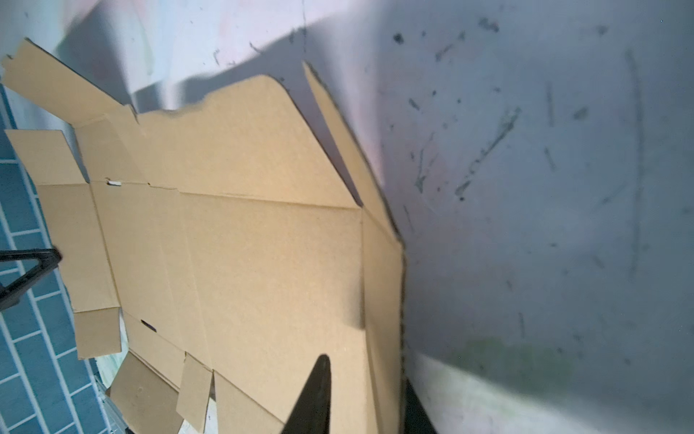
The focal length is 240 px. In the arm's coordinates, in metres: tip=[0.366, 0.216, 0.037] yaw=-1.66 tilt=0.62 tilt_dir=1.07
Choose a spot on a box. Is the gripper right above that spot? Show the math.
Box: at (225, 238)
Where the gripper would land: (371, 341)
Offset right in the image ≈ -0.097 m
Offset up in the image ≈ 0.031 m
Image right, in the arm's axes = (cos(yaw), sin(yaw)) = (cos(-1.66), sin(-1.66)) = (-0.089, -0.996)
Image up, in the arm's axes = (-sin(yaw), cos(yaw)) = (0.996, -0.089)
Move = offset right × image right + offset up × image up = -0.097 × (-0.089, -0.996) + 0.031 × (0.996, -0.089) = (0.040, 0.094) m
New position = tip + move = (0.366, 0.216) + (0.040, 0.094) = (0.406, 0.310) m
Distance to move = √(0.040² + 0.094²) = 0.102 m
Lined up (within 0.02 m)? 0.102 ≥ 0.02, so no
